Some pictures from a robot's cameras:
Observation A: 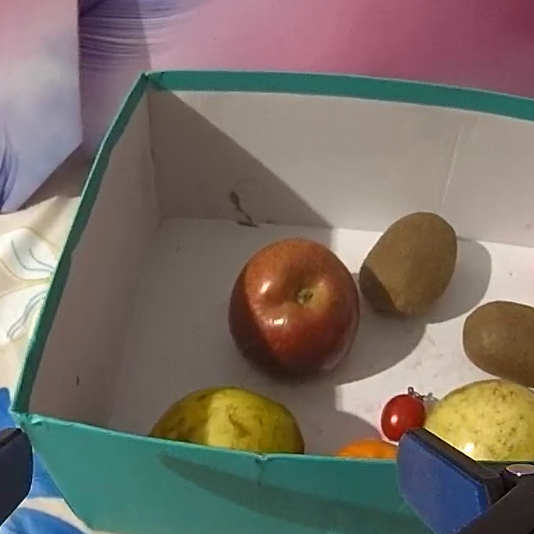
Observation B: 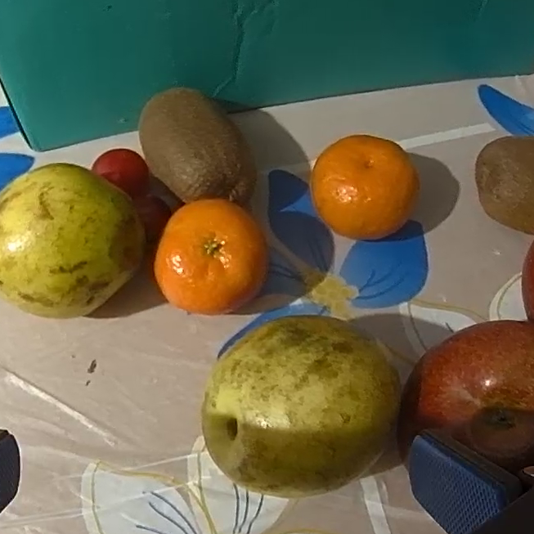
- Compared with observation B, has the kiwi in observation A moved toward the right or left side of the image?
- right
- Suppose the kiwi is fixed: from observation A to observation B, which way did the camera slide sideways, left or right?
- right
